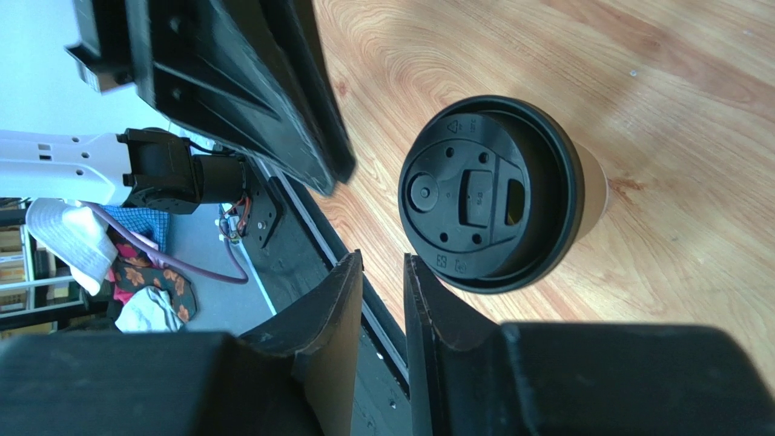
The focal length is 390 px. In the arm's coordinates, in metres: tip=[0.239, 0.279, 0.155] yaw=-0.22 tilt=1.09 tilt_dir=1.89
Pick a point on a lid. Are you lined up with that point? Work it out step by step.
Lid: pixel (491, 192)
Going straight down, the gripper lands at: (440, 253)
Gap right in the image ≈ 0.026 m
Gap up in the image ≈ 0.026 m
Image right, in the arm's axes = (cos(yaw), sin(yaw)) = (cos(-0.22), sin(-0.22)) = (0.976, -0.218)
Image up, in the arm's axes = (-sin(yaw), cos(yaw)) = (0.218, 0.976)
Move = gap right · image right + gap up · image up = 0.026 · (0.976, -0.218) + 0.026 · (0.218, 0.976) = (0.031, 0.020) m
New position = tip + move = (0.239, 0.279) + (0.031, 0.020) = (0.270, 0.299) m
Length of the move = √(0.031² + 0.020²) = 0.037 m
Lined up (within 0.02 m)? 0.037 ≥ 0.02, so no
